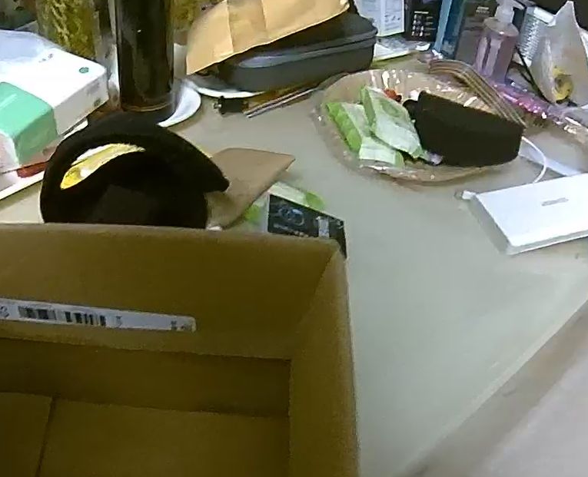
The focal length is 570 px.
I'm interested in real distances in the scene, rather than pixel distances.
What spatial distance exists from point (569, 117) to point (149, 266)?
0.657 metres

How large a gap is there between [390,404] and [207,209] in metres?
0.238

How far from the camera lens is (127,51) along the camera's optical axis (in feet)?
1.981

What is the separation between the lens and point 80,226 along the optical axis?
0.263 meters

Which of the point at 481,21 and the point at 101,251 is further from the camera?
the point at 481,21

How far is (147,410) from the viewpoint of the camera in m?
0.366

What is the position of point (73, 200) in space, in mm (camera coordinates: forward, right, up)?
(439, -174, 35)

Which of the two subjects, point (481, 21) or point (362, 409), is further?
point (481, 21)

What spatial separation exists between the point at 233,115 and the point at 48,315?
0.447 metres

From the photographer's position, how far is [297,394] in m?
0.284

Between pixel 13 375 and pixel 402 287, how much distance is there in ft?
1.068

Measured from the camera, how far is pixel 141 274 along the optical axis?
0.905 ft

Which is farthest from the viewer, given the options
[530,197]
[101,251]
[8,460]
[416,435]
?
[530,197]

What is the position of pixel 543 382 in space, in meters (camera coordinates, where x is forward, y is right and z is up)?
(0.486, 0.233, -0.124)

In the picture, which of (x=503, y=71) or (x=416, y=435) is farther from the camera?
(x=503, y=71)

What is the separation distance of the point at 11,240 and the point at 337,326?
0.166 metres

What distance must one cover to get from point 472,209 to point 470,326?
0.536 feet

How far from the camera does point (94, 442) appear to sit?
13.66 inches

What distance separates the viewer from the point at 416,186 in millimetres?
614

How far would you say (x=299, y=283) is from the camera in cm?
27.4

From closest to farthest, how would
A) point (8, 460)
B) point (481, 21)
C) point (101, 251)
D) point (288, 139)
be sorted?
point (101, 251) < point (8, 460) < point (288, 139) < point (481, 21)

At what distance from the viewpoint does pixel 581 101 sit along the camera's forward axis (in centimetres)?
71.6

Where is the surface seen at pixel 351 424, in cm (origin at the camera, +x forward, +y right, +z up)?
(19.7, 2.1, -6.6)
